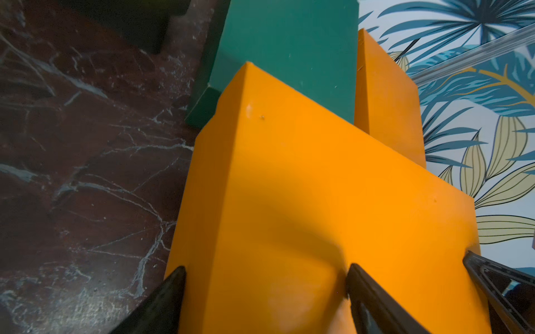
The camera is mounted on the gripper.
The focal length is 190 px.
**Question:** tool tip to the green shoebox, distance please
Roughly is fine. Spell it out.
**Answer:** Twenty-eight centimetres

